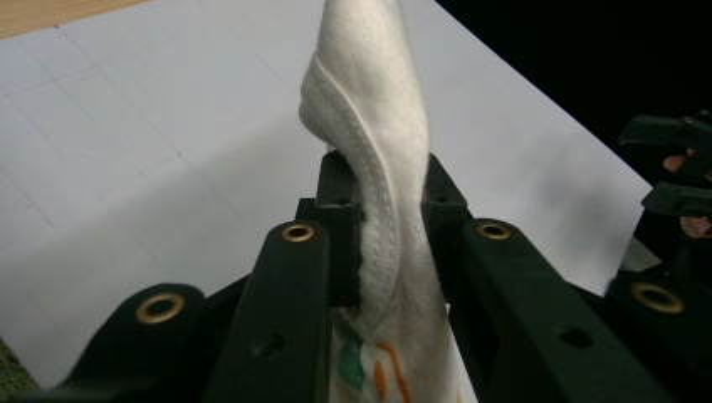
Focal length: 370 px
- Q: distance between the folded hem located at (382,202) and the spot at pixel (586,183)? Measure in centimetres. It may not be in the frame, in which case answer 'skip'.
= 41.2
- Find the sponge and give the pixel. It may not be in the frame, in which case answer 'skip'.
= skip
